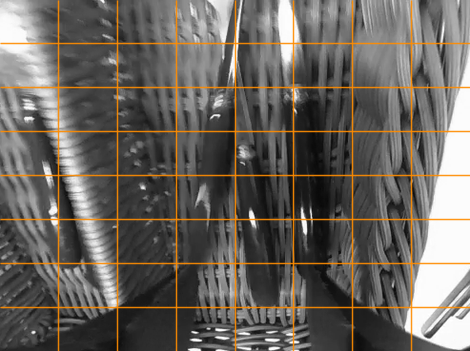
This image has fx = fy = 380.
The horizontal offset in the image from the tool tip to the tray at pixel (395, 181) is 0.043 m to the right.
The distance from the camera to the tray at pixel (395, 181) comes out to 0.106 m.
